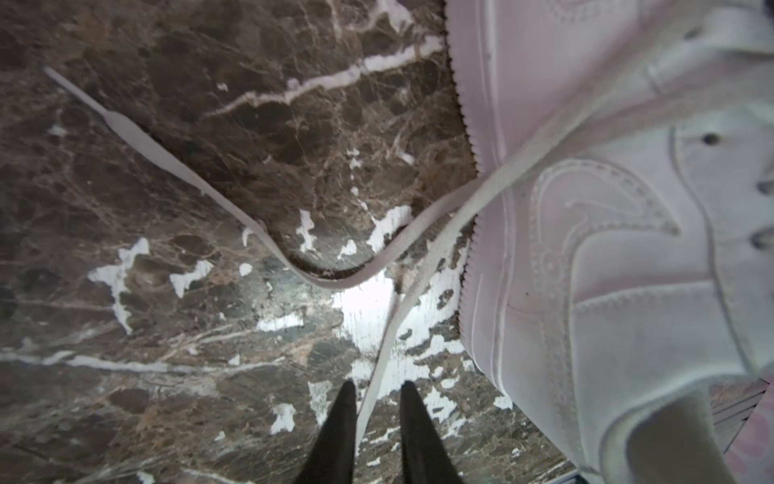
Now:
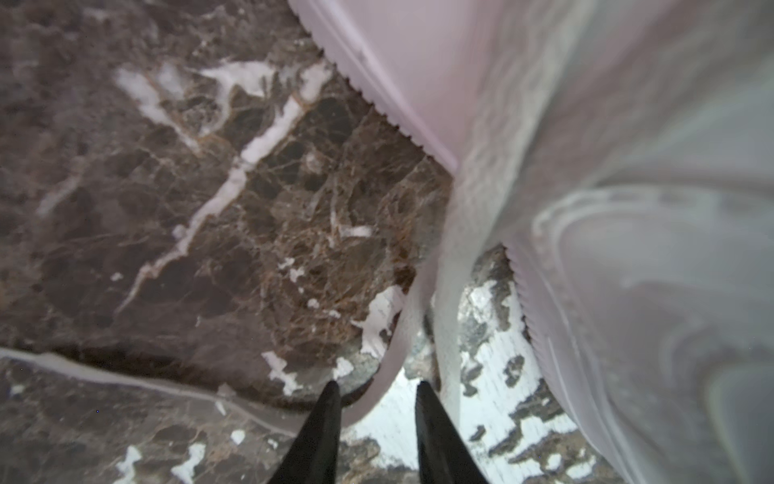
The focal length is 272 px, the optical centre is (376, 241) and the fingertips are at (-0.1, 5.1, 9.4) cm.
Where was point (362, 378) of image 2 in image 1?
[357, 263]
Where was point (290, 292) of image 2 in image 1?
[344, 174]
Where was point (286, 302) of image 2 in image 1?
[338, 180]
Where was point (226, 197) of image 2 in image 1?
[339, 81]
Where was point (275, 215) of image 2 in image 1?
[364, 115]
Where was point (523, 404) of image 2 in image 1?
[439, 324]
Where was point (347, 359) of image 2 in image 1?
[355, 243]
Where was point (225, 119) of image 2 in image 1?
[368, 29]
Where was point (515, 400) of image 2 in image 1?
[436, 319]
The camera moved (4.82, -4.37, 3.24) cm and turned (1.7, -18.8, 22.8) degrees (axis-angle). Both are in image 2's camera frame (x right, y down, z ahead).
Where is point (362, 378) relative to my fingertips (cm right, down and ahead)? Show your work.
Same point in image 1: (357, 263)
Lens distortion: small
Without the rotation = (357, 263) rotated by (-1.7, 18.8, -22.8) degrees = (458, 260)
Disparity in y = 260 - 378 = -118 px
Pixels from centre = 260 - 241 = 19 px
Depth = (focal length * move down - pixels from centre * move ahead) / disparity = (272 * (-4.37) - 19 * 3.24) / (-118) = (-1188.64 - 61.56) / (-118) = -1250.2 / (-118) = 10.6 cm
Right of the camera ~ -0.5 cm
Down from the camera ~ 5.0 cm
Offset = (right, down, depth) - fingertips = (-0.5, 5.0, 10.6) - (-0.1, 5.1, 9.4) = (-0.4, -0.1, 1.2) cm
Would closing now pinch that exact spot? maybe
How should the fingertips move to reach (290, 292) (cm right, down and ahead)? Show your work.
Same point in image 1: (344, 174)
Lens distortion: small
Without the rotation = (344, 174) rotated by (-1.7, 18.8, -22.8) degrees = (410, 182)
Disparity in x = 410 - 290 = 120 px
Pixels from centre = 410 - 376 = 34 px
Depth = (focal length * move right - pixels from centre * move ahead) / disparity = (272 * 4.82 - 34 * 3.24) / 120 = (1311.04 - 110.16) / 120 = 1200.88 / 120 = 10.0 cm
Right of the camera ~ -3.2 cm
Down from the camera ~ 1.7 cm
Offset = (right, down, depth) - fingertips = (-3.2, 1.7, 10.0) - (-0.1, 5.1, 9.4) = (-3.1, -3.4, 0.6) cm
Would closing now pinch that exact spot? no
